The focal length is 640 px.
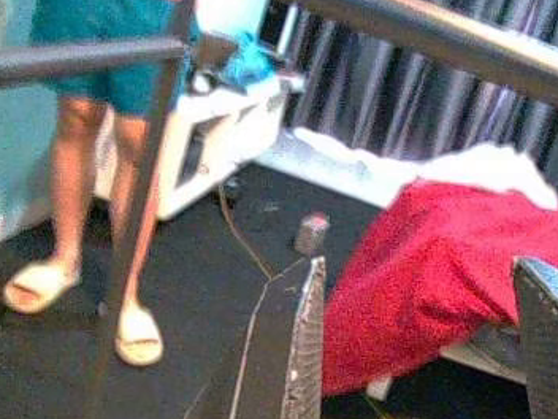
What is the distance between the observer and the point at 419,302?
1348 millimetres

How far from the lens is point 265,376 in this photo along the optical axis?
7.9cm

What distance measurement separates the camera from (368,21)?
9.19 inches

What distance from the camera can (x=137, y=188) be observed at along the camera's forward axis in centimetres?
64.0

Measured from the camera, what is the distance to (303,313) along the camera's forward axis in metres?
0.089
